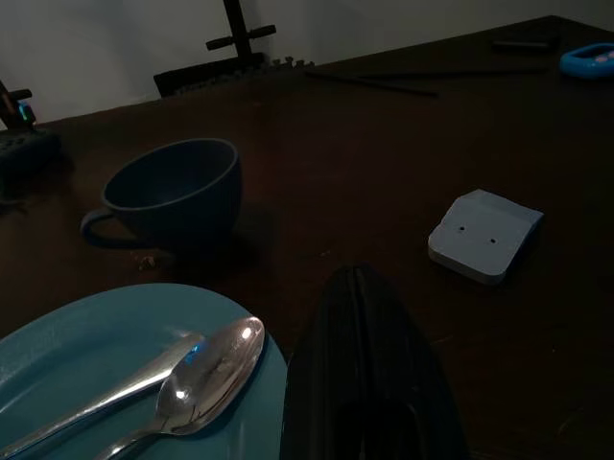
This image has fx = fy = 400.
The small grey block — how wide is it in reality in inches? about 1.9 inches
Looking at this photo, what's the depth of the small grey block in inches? about 9.2 inches
